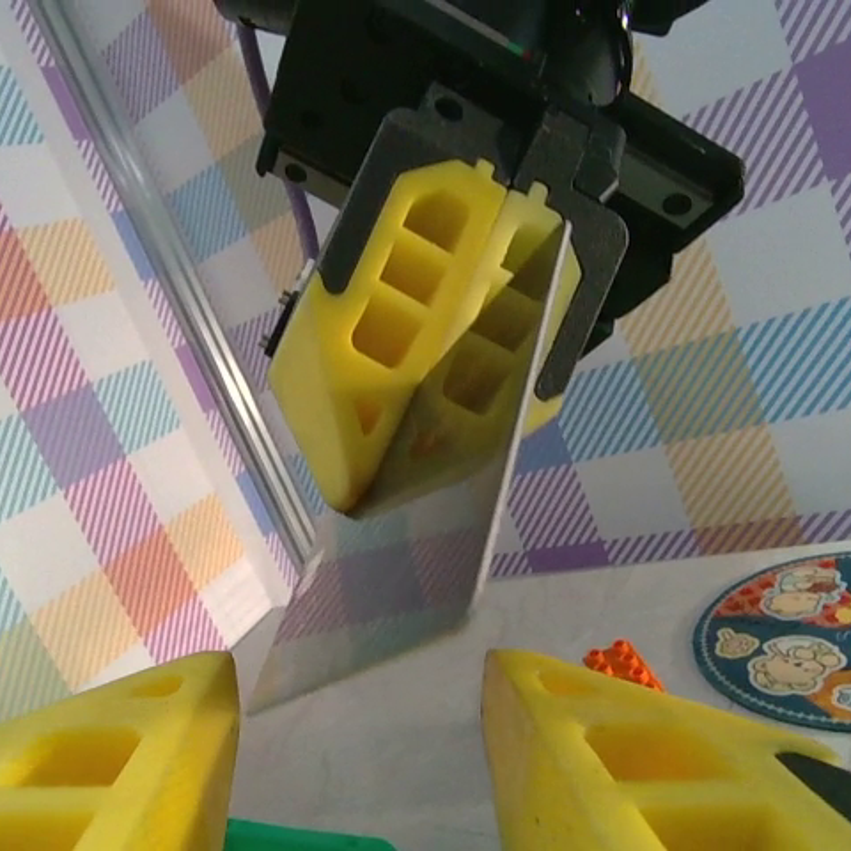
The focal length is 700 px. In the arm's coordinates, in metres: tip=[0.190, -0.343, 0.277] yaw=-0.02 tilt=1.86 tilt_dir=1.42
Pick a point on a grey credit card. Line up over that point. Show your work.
Grey credit card: pixel (396, 568)
Going straight down, the gripper lands at: (359, 691)
Offset right in the picture: about 0.011 m
Offset up in the picture: about 0.001 m
Picture right, in the arm's axes = (cos(yaw), sin(yaw)) = (cos(-0.02), sin(-0.02)) = (1.000, -0.020)
Picture up, in the arm's axes = (-sin(yaw), cos(yaw)) = (0.020, 1.000)
Move = offset right * picture right + offset up * picture up = 0.011 * (1.000, -0.020) + 0.001 * (0.020, 1.000) = (0.011, 0.001) m
Goal = tip + move = (0.190, -0.343) + (0.011, 0.001) = (0.201, -0.342) m
Distance to move = sqrt(0.011^2 + 0.001^2) = 0.011 m
Lined up to begin with (within 0.02 m)? 0.011 < 0.02, so yes
